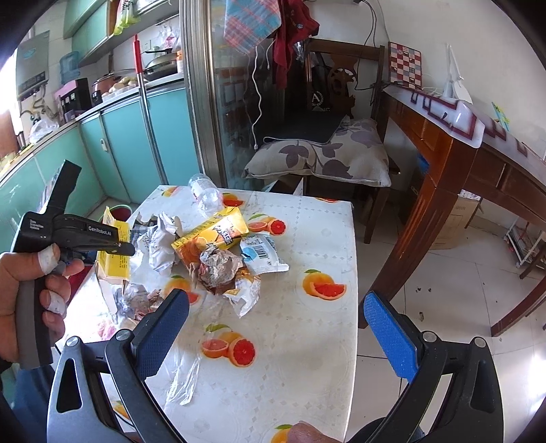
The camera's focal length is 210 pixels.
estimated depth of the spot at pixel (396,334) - 7 cm
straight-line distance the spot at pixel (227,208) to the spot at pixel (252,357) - 26 cm
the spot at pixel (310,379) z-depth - 22 cm
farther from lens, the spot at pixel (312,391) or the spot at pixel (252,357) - the spot at pixel (252,357)
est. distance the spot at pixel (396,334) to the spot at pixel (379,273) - 52 cm
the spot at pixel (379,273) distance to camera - 52 cm
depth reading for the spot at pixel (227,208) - 38 cm
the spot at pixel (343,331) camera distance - 27 cm
